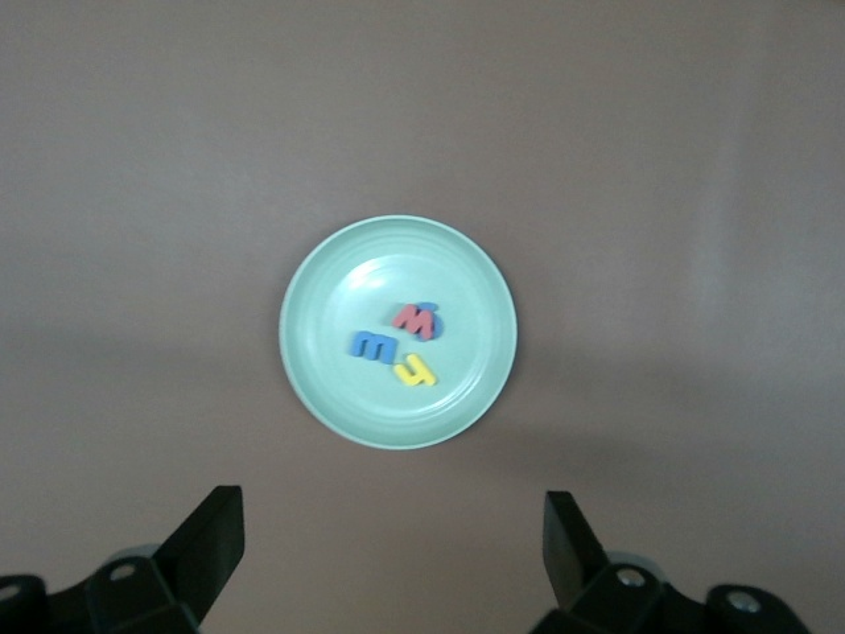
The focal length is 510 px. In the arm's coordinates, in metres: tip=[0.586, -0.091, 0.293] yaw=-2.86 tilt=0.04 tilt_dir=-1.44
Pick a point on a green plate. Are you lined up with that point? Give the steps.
Green plate: pixel (325, 383)
Where the gripper would land: (413, 379)
Gap right in the picture: about -0.079 m
Gap up in the picture: about -0.002 m
Picture right, in the arm's axes = (cos(yaw), sin(yaw)) = (cos(-2.86), sin(-2.86)) = (-0.961, -0.278)
Picture up, in the arm's axes = (-sin(yaw), cos(yaw)) = (0.278, -0.961)
Move = gap right * picture right + gap up * picture up = -0.079 * (-0.961, -0.278) + (-0.002) * (0.278, -0.961) = (0.075, 0.024) m
Goal = tip + move = (0.586, -0.091) + (0.075, 0.024) = (0.661, -0.067) m
Length of the move = sqrt(0.075^2 + 0.024^2) = 0.079 m
Lined up (within 0.02 m)? 0.079 >= 0.02, so no
